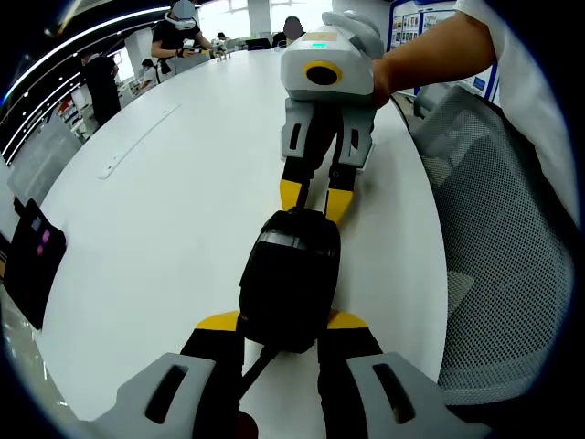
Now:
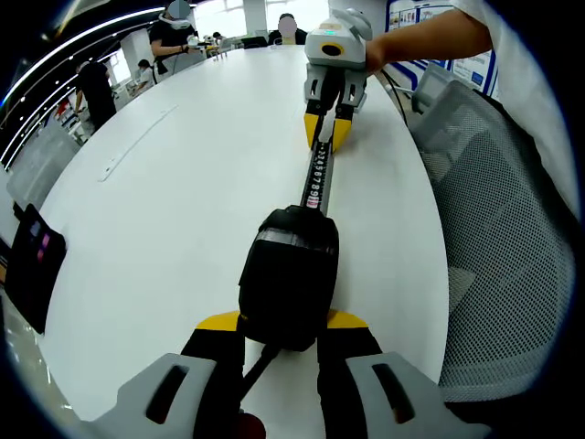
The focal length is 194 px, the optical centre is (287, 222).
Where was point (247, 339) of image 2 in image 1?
[246, 340]
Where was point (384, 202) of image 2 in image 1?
[384, 206]
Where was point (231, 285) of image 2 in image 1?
[232, 286]
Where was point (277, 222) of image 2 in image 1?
[279, 224]
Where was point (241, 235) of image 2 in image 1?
[245, 236]
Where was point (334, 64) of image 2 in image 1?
moved
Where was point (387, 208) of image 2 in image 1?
[387, 212]
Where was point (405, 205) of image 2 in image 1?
[405, 209]
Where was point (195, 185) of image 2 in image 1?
[197, 185]
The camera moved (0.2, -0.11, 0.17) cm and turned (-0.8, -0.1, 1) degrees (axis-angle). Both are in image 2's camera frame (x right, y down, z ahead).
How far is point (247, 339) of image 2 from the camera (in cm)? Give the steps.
Same point in image 1: (246, 340)
Lens distortion: too large to triangulate
Depth by eye ≈ 13.6 cm
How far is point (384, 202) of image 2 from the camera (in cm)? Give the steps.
Same point in image 1: (384, 206)
Lens distortion: too large to triangulate
Depth by eye ≈ 20.6 cm
